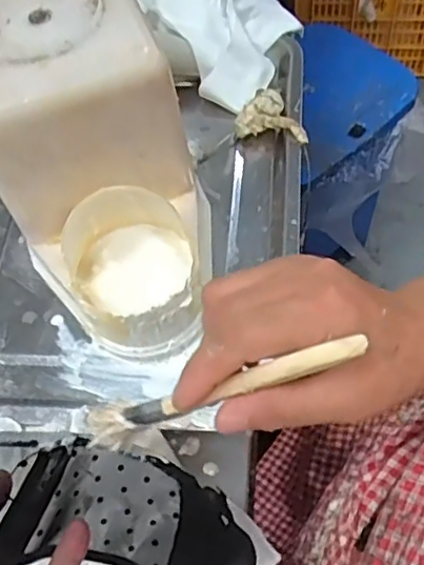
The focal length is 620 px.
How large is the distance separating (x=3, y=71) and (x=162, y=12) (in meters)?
0.260

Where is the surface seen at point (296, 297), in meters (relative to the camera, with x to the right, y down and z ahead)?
(0.037, 0.006, 0.269)

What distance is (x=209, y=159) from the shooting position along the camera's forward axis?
1.791 ft

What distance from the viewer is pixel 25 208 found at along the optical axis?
0.429 meters

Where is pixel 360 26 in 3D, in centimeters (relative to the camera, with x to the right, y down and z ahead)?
(40.8, -70.1, 170.8)

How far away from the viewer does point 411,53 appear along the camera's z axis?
1.745 metres

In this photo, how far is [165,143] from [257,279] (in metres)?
0.174

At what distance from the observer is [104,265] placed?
44.2 cm

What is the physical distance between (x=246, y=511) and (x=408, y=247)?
1.224 m

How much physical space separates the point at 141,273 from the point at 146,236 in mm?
34

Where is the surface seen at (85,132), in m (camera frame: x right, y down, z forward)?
(-0.078, -0.093, 0.396)

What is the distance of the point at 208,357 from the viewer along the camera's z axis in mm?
268

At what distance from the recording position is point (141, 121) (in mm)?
405

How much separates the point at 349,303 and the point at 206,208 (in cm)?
25.8

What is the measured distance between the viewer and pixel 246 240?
0.502 m

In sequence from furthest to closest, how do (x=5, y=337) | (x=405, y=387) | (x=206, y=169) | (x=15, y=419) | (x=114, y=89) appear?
1. (x=206, y=169)
2. (x=5, y=337)
3. (x=15, y=419)
4. (x=114, y=89)
5. (x=405, y=387)

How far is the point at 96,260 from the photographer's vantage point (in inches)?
17.74

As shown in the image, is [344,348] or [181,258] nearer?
[344,348]

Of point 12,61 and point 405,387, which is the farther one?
point 12,61

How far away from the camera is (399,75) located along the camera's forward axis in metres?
1.074

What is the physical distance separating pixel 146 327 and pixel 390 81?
2.681 feet

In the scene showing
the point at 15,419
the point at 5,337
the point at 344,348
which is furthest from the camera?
the point at 5,337

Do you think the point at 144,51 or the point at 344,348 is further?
the point at 144,51
